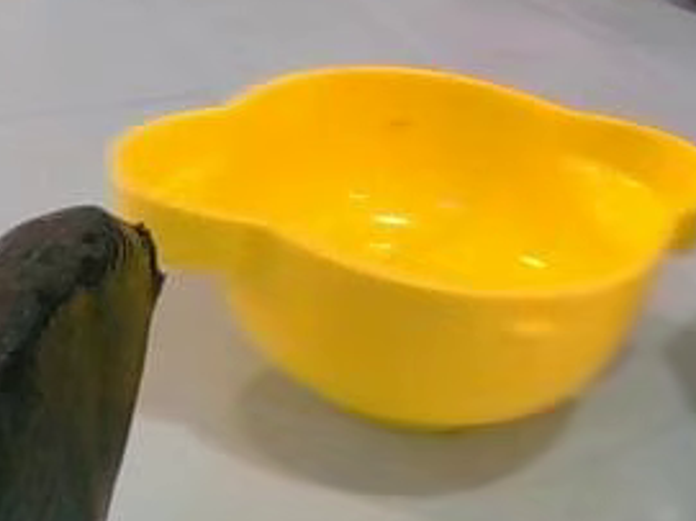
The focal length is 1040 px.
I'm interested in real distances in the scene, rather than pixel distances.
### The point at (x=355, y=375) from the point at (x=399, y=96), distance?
94 mm

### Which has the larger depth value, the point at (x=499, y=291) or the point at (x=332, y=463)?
The point at (x=332, y=463)

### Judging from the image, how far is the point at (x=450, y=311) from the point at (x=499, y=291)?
10 mm

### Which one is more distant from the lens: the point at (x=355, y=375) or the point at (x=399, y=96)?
The point at (x=399, y=96)

